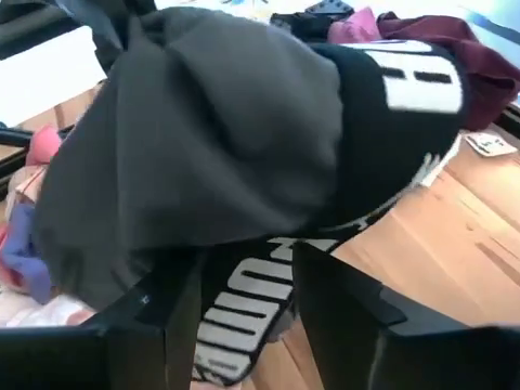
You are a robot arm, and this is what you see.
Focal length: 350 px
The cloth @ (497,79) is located 41.9 cm from the end effector's fingertips.
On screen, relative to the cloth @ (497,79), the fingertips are lower.
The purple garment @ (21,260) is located 39.1 cm from the end effector's fingertips.
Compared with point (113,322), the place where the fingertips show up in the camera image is higher.
